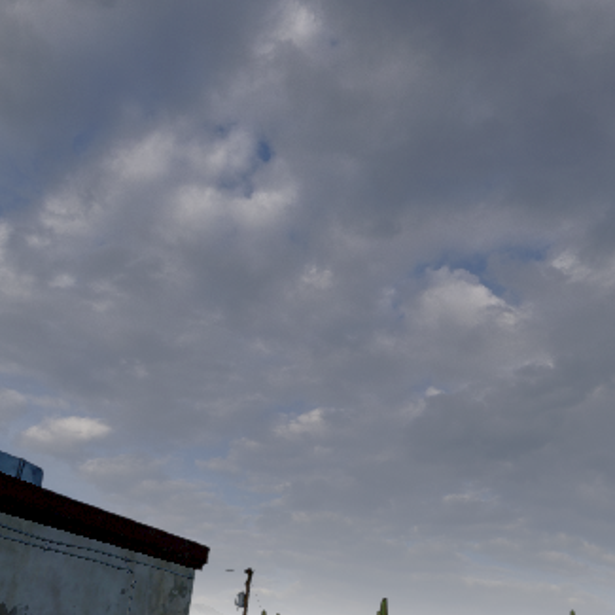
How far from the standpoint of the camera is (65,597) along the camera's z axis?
14.8ft

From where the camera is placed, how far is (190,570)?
5.99 m

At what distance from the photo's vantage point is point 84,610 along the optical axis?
15.3 feet

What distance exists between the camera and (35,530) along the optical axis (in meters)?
4.42

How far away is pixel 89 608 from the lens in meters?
4.71

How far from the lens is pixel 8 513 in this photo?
4218 mm

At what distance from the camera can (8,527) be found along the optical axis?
4.20 m

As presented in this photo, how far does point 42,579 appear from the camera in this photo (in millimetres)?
4369
